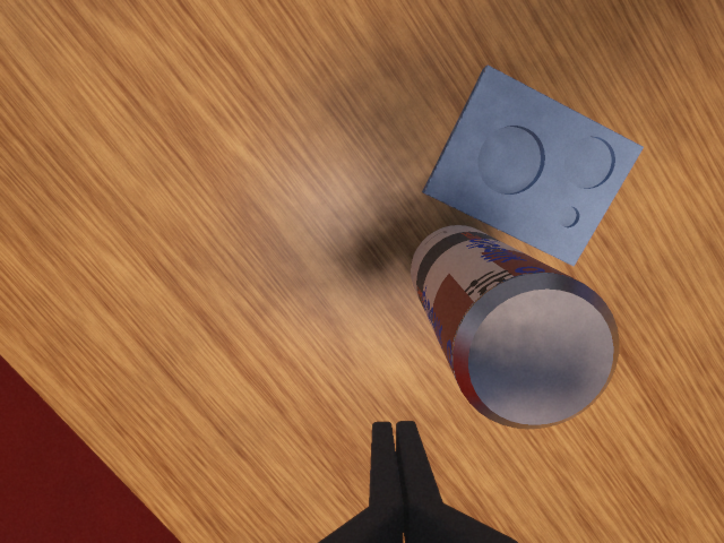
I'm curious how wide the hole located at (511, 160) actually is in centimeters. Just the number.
3.7
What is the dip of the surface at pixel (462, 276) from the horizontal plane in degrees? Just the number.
90
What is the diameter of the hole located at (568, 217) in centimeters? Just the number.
1.2
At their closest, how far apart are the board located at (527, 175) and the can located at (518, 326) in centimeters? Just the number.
0.5
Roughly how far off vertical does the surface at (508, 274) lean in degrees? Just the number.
1
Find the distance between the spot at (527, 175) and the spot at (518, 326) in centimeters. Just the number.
14.6
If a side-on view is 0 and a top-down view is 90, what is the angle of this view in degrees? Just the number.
78
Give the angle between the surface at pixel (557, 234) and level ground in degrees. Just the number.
0
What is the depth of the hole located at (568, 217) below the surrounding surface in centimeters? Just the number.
0.4
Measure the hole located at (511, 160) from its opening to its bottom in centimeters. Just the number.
0.6
